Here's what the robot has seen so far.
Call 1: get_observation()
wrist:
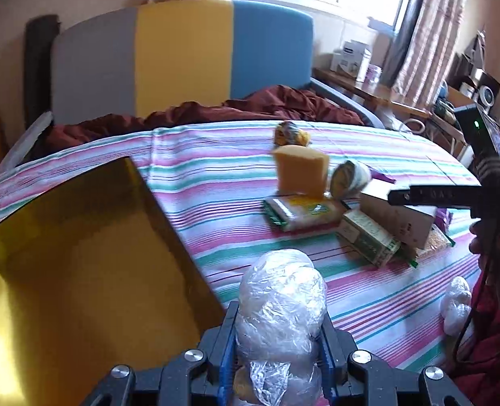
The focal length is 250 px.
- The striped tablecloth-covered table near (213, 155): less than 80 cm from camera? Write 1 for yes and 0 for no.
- 1
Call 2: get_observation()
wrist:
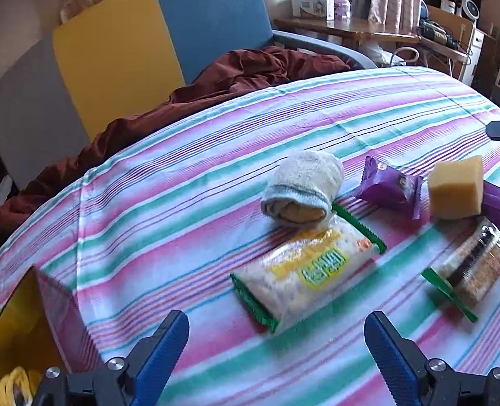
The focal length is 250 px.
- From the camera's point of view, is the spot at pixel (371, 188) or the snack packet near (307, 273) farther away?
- The spot at pixel (371, 188).
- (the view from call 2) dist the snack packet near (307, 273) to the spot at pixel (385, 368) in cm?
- 9.2 cm.
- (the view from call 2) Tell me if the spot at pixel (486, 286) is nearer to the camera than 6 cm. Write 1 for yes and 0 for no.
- 0
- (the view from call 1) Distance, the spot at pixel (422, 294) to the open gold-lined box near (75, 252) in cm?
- 41.8 cm.
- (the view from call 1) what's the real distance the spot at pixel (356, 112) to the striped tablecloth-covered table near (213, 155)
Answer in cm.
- 66.2 cm.
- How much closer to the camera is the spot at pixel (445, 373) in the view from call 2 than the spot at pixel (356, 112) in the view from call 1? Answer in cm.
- 76.6 cm.
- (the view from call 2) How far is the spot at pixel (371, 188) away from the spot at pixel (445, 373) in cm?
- 17.6 cm.
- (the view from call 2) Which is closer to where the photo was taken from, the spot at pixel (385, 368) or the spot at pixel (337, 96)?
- The spot at pixel (385, 368).
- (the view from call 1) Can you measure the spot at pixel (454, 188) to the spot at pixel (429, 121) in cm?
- 184.4 cm.
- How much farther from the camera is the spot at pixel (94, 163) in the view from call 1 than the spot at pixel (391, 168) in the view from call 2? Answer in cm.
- 16.8 cm.
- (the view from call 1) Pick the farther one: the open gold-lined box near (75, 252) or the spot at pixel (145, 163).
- The spot at pixel (145, 163).
